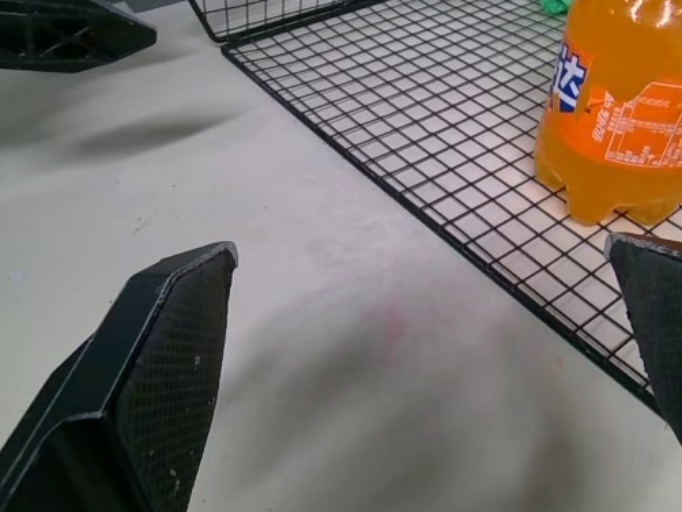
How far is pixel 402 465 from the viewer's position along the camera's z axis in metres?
0.143

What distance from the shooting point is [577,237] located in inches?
7.95

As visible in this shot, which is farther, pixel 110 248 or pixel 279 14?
pixel 279 14

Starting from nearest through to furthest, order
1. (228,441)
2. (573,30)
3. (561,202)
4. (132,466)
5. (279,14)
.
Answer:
(132,466) < (228,441) < (573,30) < (561,202) < (279,14)

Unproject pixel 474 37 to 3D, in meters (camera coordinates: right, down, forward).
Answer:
(0.080, -0.132, 0.316)

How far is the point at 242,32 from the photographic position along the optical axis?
0.318 metres

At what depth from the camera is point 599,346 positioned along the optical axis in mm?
166

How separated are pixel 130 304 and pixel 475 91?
0.800 feet

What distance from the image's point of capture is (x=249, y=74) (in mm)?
284

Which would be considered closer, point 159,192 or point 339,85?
point 159,192

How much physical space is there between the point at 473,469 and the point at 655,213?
12.3 centimetres

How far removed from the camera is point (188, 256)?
9.0 cm

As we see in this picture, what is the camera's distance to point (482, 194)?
0.719 feet

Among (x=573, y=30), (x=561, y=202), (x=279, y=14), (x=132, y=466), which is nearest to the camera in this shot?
(x=132, y=466)

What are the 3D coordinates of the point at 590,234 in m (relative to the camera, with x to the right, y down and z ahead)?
(0.095, -0.008, 0.203)

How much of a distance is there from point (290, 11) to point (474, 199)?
200 millimetres

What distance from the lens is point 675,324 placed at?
82 mm

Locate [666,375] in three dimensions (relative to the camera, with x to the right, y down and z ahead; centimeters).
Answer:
(5.2, 1.9, 8.5)

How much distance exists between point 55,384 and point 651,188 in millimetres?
190

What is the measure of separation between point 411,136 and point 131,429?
20.7cm

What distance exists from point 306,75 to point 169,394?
0.790ft

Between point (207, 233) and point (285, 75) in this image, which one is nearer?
point (207, 233)

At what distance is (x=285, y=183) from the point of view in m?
0.222
